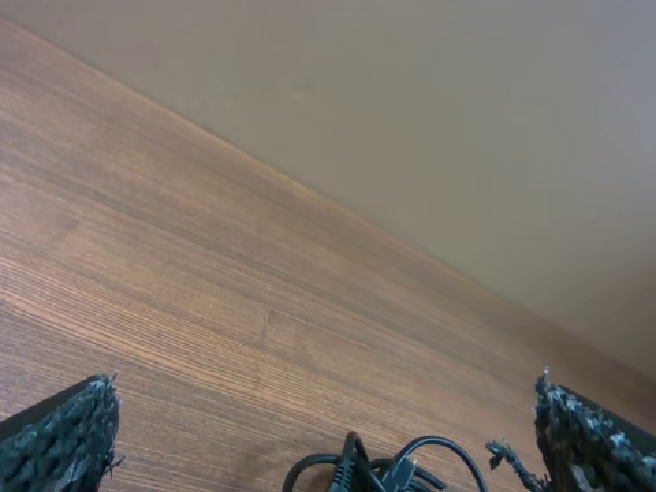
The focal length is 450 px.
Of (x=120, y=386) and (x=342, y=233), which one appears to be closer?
(x=120, y=386)

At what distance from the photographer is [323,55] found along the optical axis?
0.537 m

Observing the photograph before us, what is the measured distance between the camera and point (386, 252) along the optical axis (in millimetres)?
609

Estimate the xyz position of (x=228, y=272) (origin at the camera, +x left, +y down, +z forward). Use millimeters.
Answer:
(86, 23, 387)

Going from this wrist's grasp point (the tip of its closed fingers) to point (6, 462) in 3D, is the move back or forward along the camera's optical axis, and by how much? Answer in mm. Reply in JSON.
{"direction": "back", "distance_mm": 31}

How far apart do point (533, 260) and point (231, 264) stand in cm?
52.6

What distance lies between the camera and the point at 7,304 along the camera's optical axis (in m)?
0.254

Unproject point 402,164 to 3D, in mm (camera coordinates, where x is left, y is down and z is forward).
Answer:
(-104, -113, 618)

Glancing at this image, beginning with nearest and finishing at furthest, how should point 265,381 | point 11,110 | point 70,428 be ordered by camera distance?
point 70,428 < point 265,381 < point 11,110

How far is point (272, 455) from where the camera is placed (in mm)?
276

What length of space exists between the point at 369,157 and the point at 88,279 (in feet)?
1.334

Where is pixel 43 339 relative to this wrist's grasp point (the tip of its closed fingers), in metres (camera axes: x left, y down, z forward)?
(0.161, 0.019, 0.155)

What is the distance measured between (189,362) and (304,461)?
9.7cm

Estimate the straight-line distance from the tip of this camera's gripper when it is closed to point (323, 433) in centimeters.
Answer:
23.8

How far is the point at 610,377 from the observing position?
75.0 centimetres

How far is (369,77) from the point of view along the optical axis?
1.811 ft

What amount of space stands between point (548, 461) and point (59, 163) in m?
0.403

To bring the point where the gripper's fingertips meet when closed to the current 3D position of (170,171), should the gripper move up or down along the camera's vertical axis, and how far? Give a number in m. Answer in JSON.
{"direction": "up", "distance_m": 0.110}

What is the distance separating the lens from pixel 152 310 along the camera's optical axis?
309mm

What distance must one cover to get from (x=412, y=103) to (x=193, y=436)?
0.469m

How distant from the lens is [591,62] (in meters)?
0.547

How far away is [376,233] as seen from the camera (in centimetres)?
64.0

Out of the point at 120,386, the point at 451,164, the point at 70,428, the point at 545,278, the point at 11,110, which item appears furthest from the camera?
the point at 545,278

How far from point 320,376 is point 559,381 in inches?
16.96

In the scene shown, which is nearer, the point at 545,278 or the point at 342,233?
the point at 342,233

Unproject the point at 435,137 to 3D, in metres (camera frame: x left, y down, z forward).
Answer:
(-0.145, -0.146, 0.596)

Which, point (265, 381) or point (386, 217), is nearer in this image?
point (265, 381)
